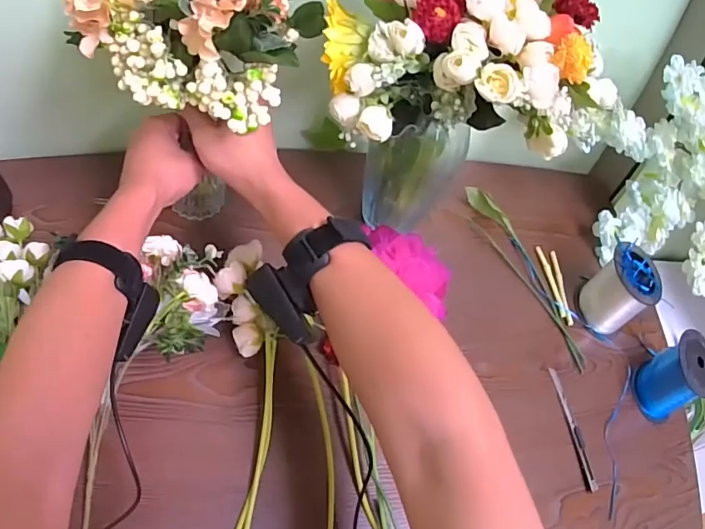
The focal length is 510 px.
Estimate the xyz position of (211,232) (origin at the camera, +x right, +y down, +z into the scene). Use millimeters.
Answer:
(-158, -36, 558)

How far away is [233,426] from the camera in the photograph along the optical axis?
1.487 ft

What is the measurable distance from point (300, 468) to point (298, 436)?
0.031 metres

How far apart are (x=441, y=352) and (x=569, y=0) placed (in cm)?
30.5

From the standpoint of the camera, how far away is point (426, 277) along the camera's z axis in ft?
1.715

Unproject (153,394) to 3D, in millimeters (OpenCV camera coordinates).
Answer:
(-186, 126, 448)

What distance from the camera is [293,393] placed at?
48.5 cm

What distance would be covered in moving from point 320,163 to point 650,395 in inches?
22.45

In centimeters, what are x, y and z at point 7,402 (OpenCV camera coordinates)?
(-18.8, 7.9, 23.0)

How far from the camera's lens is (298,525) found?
420 millimetres

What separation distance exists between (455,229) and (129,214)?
42.6 cm

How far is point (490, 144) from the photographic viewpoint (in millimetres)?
747

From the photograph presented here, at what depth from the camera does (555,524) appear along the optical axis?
1.607 ft

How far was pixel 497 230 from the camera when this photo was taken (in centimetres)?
68.4

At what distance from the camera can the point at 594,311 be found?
2.130ft

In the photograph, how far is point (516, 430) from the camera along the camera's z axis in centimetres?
54.1
